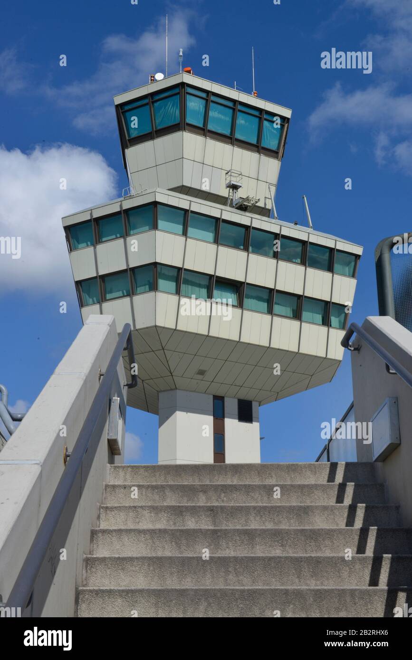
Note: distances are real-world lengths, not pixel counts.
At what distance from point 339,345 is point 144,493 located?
28018 millimetres

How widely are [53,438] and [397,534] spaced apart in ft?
10.1

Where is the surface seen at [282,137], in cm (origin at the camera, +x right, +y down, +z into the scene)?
(368, -919, 3462)

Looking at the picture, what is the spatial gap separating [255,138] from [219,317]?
906cm

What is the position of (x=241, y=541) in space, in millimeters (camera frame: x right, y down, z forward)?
(281, 1689, 5793)

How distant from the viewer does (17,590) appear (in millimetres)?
3000

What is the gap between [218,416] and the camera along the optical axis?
34062mm

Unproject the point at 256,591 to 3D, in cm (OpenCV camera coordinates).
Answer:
(35, 182, 503)

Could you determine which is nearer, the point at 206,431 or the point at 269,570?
the point at 269,570

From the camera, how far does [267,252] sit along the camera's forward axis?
32.1 m

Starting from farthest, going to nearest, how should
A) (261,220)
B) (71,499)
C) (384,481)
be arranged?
1. (261,220)
2. (384,481)
3. (71,499)

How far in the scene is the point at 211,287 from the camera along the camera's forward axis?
101 feet

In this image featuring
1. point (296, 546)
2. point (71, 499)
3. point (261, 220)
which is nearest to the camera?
point (71, 499)

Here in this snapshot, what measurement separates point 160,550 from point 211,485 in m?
0.97

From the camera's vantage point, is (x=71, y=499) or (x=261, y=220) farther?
(x=261, y=220)

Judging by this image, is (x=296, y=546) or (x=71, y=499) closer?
(x=71, y=499)

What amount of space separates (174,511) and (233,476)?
95cm

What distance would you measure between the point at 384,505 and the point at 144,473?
7.37ft

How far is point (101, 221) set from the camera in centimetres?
3095

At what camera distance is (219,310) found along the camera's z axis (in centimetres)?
3092

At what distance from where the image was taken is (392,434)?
6.52 metres

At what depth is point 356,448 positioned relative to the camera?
859 centimetres

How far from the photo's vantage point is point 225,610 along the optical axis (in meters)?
4.95
